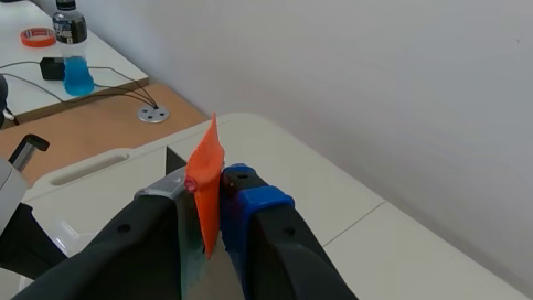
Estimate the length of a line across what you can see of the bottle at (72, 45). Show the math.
Physical size: about 6.0 cm
Opposite edges: (59, 48), (86, 43)
Size in pixels = sqrt((86 - 59)^2 + (48 - 43)^2) = 27 px
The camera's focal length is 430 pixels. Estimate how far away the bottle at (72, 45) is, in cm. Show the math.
Distance = focal length * physical size / size in pixels = 430 * 6.0 / 27 = 95.6 cm
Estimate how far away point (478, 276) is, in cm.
48.4
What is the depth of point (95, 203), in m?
0.502
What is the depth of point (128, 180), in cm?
53.9
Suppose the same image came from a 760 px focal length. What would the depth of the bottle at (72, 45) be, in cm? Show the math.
Distance = focal length * physical size / size in pixels = 760 * 6.0 / 27 = 168.9 cm
